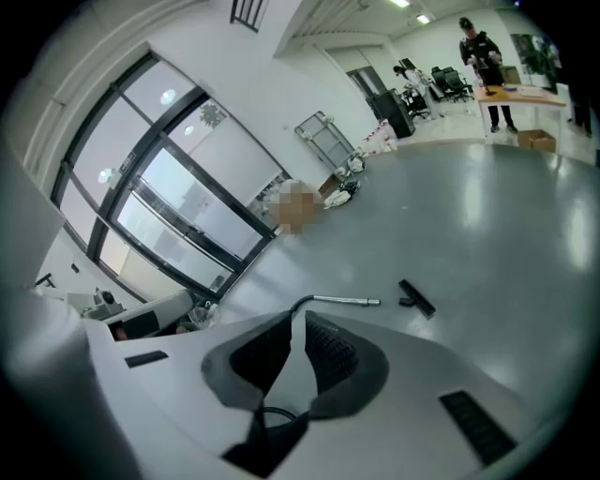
Camera-to-wand at pixel (347, 301) range?

0.84 metres from the camera.

Please report the distance between the lens and pixel (314, 299).

The camera is 1.05 metres from pixel (314, 299).

Of the two, the nozzle at pixel (416, 298) and pixel (282, 169), which is closest to the camera?

The nozzle at pixel (416, 298) is closer.

Okay, how far behind pixel (232, 121) does pixel (343, 135) sit?

0.33 metres, approximately.

Report the depth value at pixel (295, 127).

1.77 metres, roughly.

Say the depth of pixel (252, 282).

The depth is 1.90 metres.

